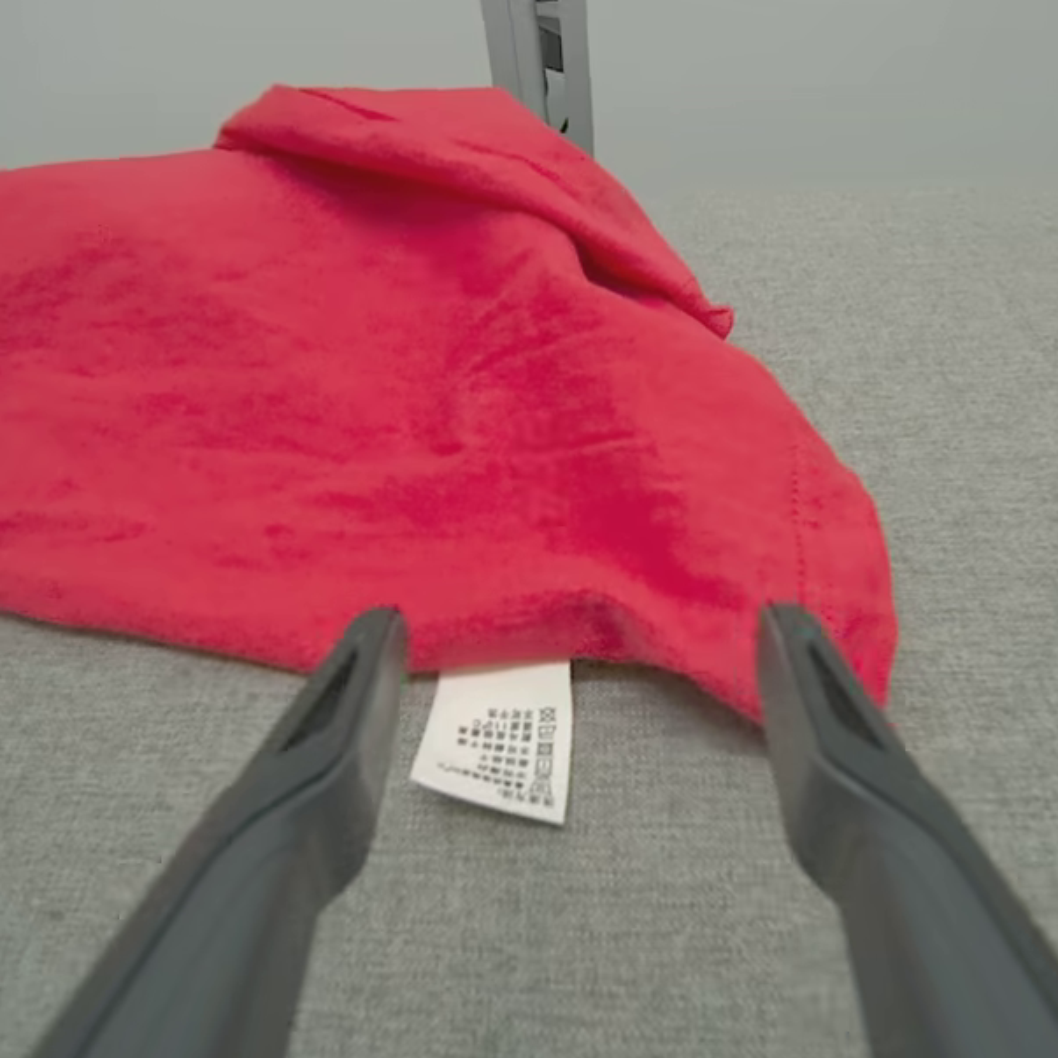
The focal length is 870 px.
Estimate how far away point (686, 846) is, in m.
0.132
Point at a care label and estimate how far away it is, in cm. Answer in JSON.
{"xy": [493, 741], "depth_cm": 14.6}
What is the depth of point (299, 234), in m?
0.241
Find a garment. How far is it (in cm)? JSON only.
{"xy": [292, 376], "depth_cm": 21.1}
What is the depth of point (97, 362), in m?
0.219
